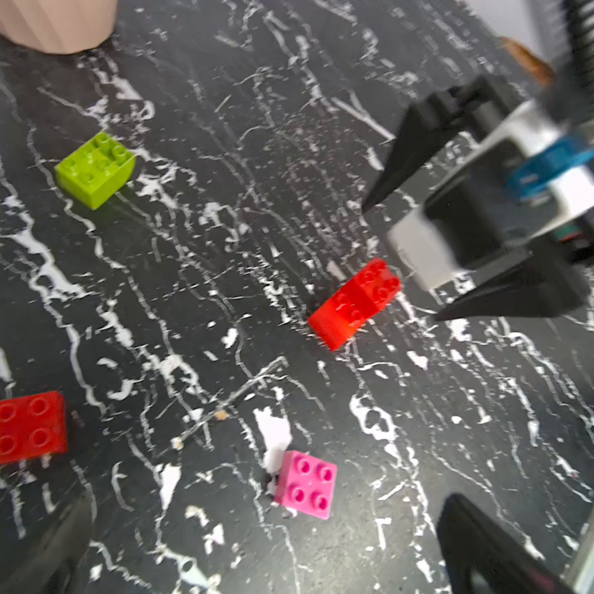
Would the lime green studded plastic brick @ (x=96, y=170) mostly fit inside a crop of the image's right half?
no
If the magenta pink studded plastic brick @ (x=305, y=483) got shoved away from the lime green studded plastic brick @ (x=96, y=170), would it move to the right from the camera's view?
yes
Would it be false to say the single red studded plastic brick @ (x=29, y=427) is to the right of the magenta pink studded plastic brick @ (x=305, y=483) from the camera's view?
yes
